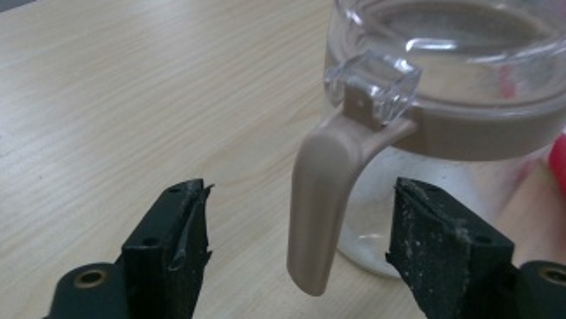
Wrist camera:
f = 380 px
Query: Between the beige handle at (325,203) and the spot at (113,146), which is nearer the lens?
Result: the beige handle at (325,203)
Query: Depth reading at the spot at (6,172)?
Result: 22 centimeters
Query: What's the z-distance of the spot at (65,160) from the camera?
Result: 22 centimeters
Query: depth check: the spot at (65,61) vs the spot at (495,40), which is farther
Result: the spot at (65,61)
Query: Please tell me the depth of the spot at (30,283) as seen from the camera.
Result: 17 centimeters
